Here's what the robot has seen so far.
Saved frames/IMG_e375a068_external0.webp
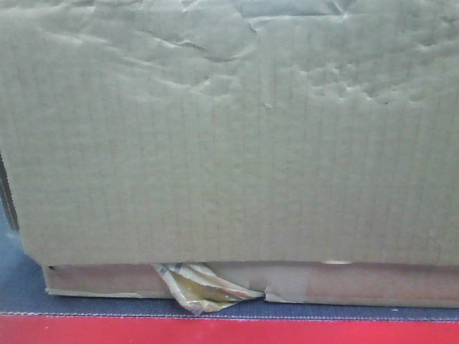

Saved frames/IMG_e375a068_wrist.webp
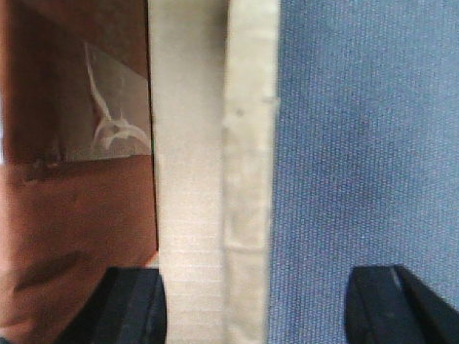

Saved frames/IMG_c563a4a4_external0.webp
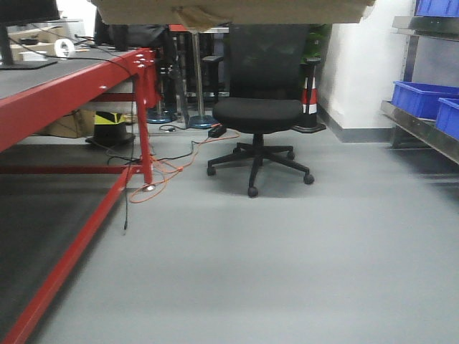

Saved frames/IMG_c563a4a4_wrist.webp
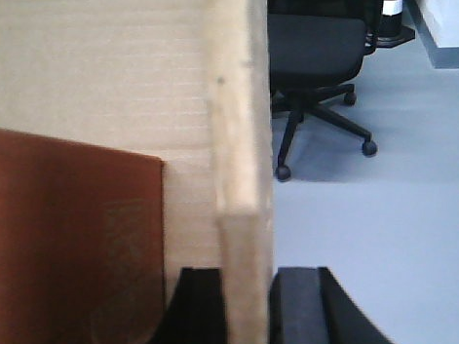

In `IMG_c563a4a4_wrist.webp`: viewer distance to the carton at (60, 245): 6 inches
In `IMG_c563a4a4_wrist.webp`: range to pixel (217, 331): 3 inches
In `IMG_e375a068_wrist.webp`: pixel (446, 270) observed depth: 10 inches
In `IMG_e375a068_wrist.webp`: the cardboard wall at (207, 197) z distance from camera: 10 inches
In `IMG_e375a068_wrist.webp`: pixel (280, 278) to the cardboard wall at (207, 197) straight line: 2 inches
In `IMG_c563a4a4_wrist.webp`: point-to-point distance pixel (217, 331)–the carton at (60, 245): 4 inches
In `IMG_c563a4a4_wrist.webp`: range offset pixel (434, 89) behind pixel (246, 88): 78 inches
